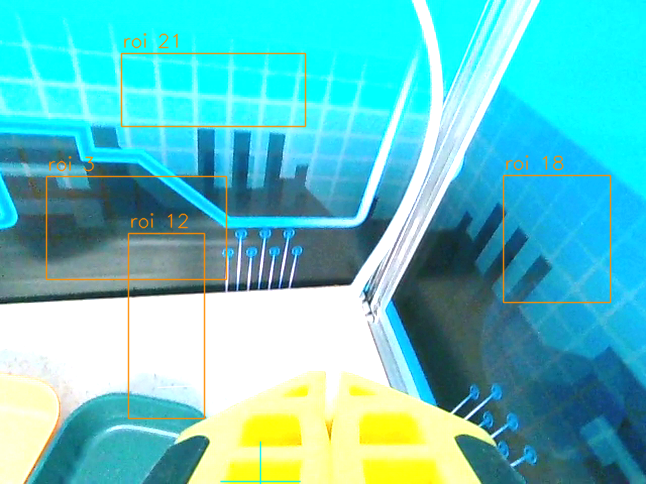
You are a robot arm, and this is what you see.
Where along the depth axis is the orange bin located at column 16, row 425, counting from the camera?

Roughly 46.3 centimetres

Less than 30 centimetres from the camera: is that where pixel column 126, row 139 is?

No

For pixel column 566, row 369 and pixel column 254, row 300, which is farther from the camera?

Pixel column 254, row 300

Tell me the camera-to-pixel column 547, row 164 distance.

Roughly 40.2 centimetres

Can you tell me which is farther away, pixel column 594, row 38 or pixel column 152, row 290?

Pixel column 152, row 290

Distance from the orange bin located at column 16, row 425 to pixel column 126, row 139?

Roughly 36.1 centimetres

